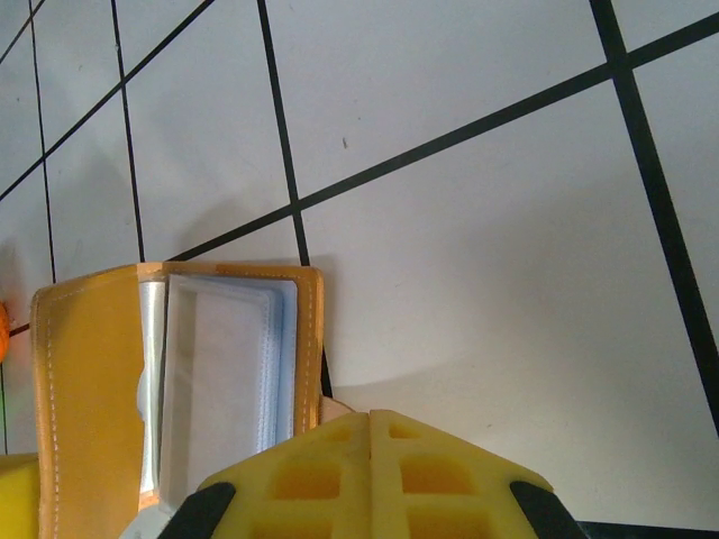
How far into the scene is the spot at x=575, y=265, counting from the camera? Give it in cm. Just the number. 10.2
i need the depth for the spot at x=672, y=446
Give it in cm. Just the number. 9.1
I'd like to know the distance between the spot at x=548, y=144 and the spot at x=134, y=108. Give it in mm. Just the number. 196
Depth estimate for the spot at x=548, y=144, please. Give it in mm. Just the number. 105
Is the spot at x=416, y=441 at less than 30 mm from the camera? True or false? false
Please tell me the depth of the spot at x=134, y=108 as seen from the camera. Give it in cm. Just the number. 21.5
